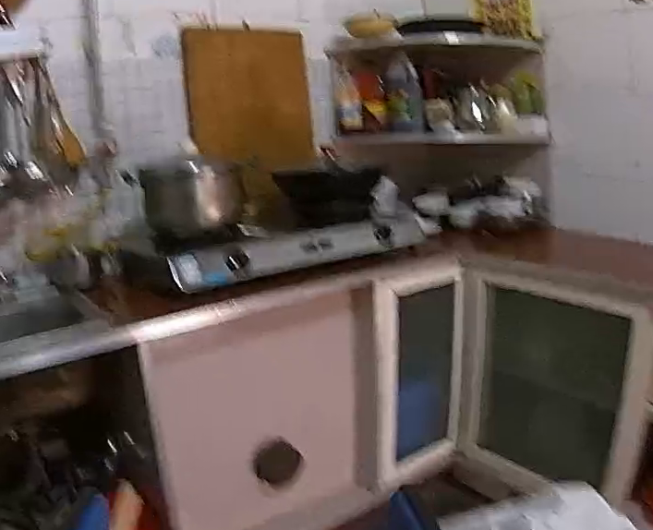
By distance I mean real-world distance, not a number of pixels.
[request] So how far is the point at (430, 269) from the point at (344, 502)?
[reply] roughly 2.2 ft
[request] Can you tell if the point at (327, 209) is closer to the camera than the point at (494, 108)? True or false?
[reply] true
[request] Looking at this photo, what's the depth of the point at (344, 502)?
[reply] roughly 4.8 ft
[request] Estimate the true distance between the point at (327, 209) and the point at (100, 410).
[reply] roughly 2.5 ft
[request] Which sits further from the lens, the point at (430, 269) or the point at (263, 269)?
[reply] the point at (430, 269)
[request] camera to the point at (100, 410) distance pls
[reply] roughly 4.1 ft
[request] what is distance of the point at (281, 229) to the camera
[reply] roughly 4.6 ft
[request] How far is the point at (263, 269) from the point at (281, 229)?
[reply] roughly 0.7 ft
